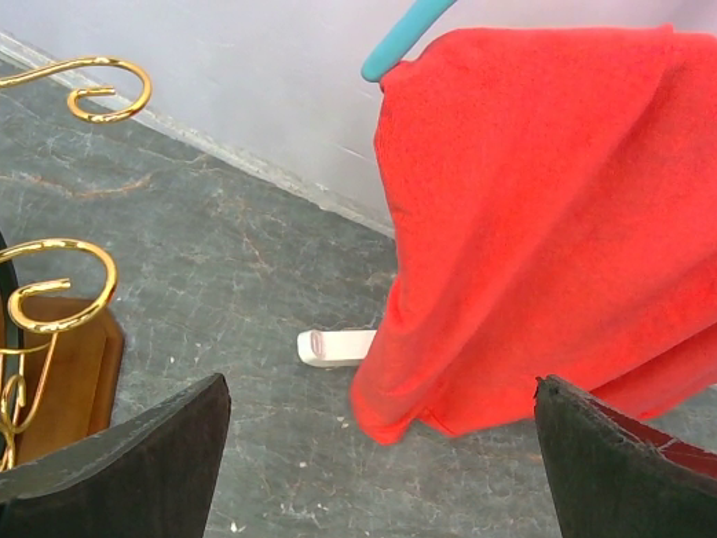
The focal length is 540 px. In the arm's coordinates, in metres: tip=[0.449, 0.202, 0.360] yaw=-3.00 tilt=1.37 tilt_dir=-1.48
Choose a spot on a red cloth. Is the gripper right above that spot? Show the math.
Red cloth: at (608, 193)
Going straight down, the gripper lands at: (297, 537)
Offset right in the image ≈ 0.111 m
Offset up in the image ≈ 0.114 m
Image right, in the arm's axes = (cos(yaw), sin(yaw)) = (cos(-3.00), sin(-3.00)) = (-0.990, -0.141)
Image up, in the arm's axes = (-sin(yaw), cos(yaw)) = (0.141, -0.990)
Move = offset right × image right + offset up × image up = 0.111 × (-0.990, -0.141) + 0.114 × (0.141, -0.990) = (-0.094, -0.129) m
New position = tip + move = (0.449, 0.202) + (-0.094, -0.129) = (0.355, 0.073) m
Distance to move = √((-0.094)² + (-0.129)²) = 0.160 m
Lined up (within 0.02 m)? 0.160 ≥ 0.02, so no
